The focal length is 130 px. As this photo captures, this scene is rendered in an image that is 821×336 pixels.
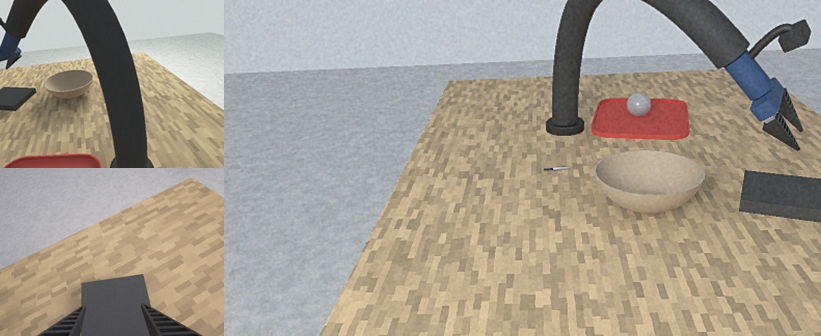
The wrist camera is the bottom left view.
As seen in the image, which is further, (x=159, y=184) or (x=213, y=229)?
(x=159, y=184)

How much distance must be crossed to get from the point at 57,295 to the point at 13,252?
1599mm

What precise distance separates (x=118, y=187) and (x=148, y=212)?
5.455 feet

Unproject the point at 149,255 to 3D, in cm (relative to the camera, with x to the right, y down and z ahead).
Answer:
(8.3, 0.8, 30.1)

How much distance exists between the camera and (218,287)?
0.816 ft

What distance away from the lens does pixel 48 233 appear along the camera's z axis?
1.591 m

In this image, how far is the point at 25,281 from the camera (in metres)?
0.309

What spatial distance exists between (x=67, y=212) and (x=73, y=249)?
1.569 metres

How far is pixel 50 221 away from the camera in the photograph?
169.9 centimetres

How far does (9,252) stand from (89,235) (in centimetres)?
163.1

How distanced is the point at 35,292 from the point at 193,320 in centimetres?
31.6

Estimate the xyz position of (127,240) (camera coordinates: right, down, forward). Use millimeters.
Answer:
(37, -29, 329)

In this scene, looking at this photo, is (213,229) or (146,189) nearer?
(213,229)

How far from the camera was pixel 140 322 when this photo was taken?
219 millimetres

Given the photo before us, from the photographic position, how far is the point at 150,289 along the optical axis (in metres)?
0.263

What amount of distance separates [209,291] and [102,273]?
8.23 inches

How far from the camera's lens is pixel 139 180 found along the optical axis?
1.864 metres

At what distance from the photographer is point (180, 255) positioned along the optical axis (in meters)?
0.291

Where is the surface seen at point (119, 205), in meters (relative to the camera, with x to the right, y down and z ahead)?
(0.092, -0.572, 1.670)

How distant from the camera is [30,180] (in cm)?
225.7
